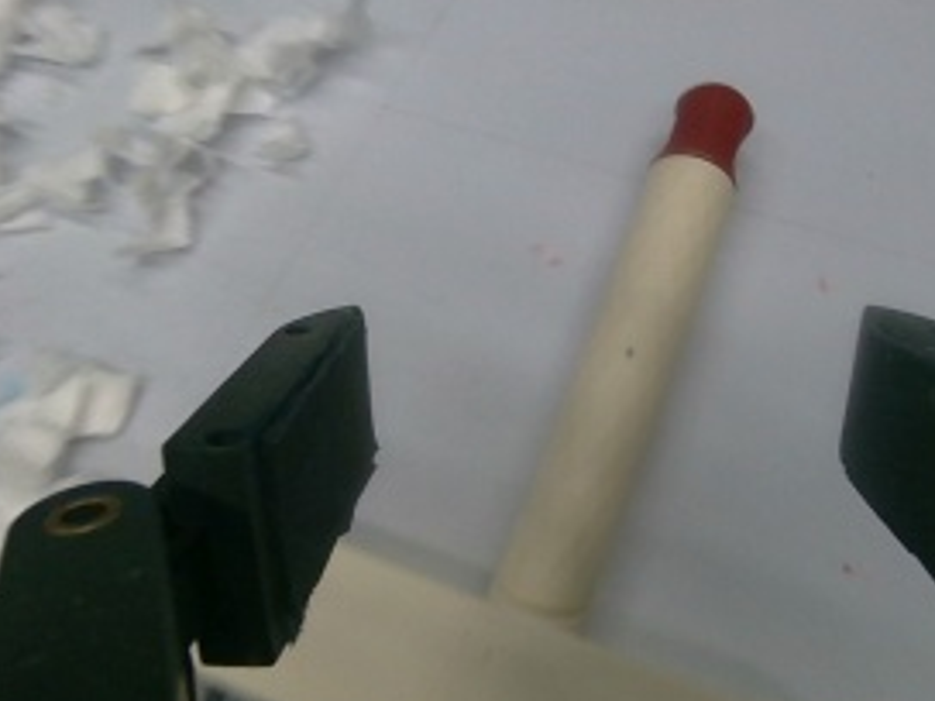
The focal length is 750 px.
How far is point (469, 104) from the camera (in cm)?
22.3
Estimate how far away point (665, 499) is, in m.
0.170
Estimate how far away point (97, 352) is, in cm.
18.6
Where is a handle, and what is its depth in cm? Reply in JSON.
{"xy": [623, 372], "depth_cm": 17.3}
